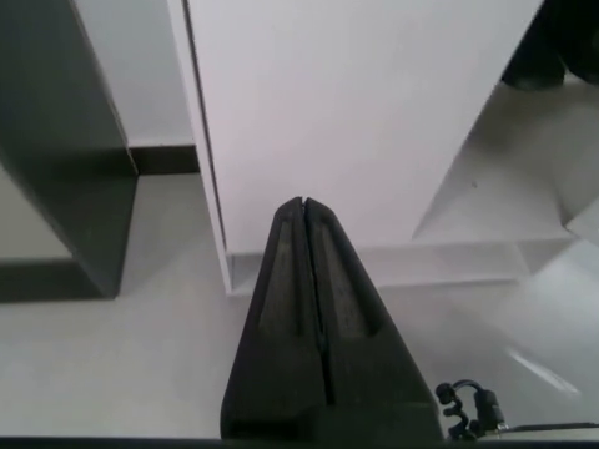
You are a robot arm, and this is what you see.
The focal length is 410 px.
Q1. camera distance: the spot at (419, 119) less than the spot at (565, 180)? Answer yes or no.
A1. yes

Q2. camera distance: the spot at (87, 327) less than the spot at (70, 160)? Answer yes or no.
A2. no

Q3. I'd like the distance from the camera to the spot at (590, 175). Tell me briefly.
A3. About 21.3 inches.

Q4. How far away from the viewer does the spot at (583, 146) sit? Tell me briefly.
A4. 21.7 inches or so.

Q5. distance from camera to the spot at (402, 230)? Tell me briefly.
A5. The spot at (402, 230) sits about 20.7 inches away.

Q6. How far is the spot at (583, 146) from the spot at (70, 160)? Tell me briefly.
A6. I get 25.8 inches.

